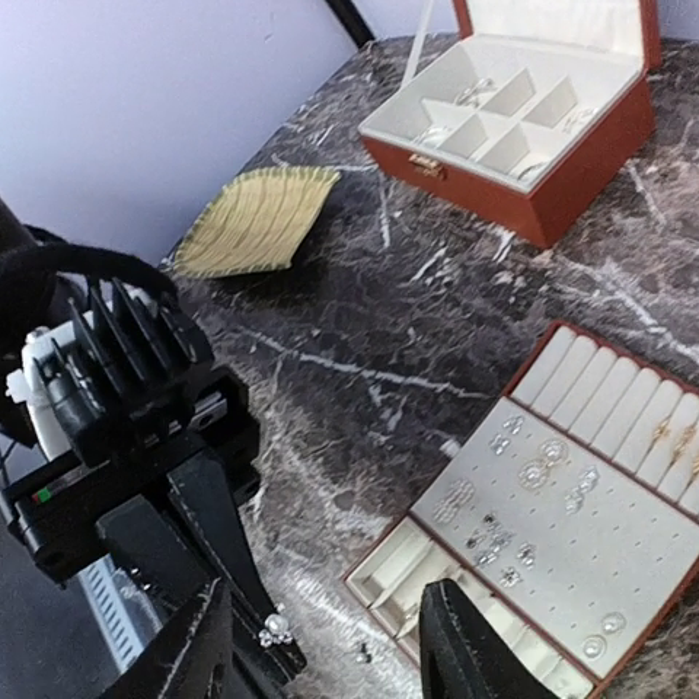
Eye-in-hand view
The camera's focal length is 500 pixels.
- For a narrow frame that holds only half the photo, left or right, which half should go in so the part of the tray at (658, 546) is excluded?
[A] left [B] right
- A
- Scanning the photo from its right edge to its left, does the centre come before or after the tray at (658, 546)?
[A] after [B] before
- A
